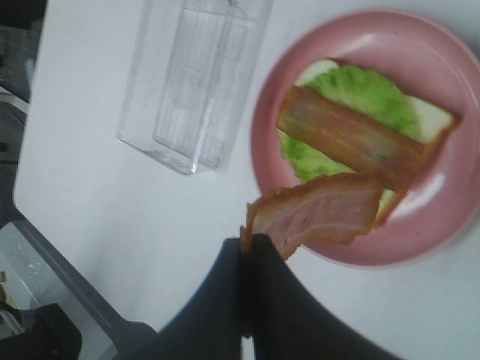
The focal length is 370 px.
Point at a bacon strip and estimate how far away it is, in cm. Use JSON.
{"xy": [350, 138], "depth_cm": 31.2}
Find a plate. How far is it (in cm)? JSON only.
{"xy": [400, 44], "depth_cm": 31.1}
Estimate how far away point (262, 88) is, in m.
0.36
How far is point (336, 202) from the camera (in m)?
0.18
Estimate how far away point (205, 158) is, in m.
0.45
